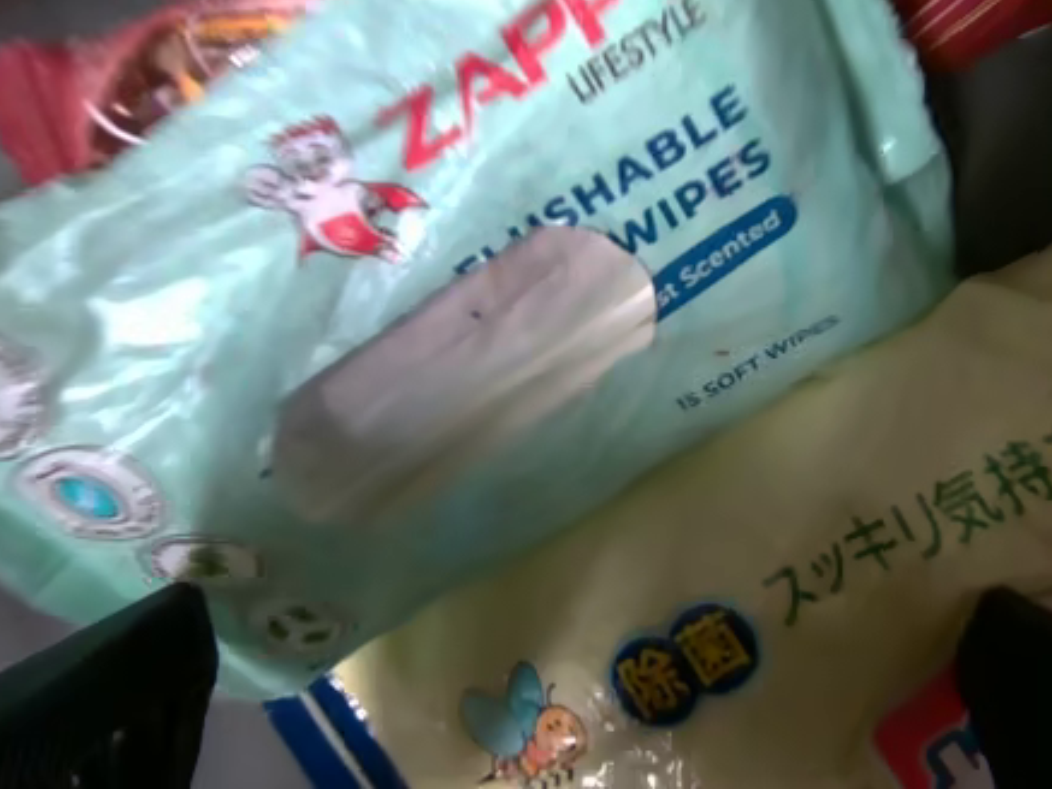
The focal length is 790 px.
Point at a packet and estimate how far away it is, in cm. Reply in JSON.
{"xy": [290, 364], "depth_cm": 9.0}
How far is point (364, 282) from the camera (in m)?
0.087
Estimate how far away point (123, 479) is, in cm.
9.0
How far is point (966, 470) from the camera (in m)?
0.090
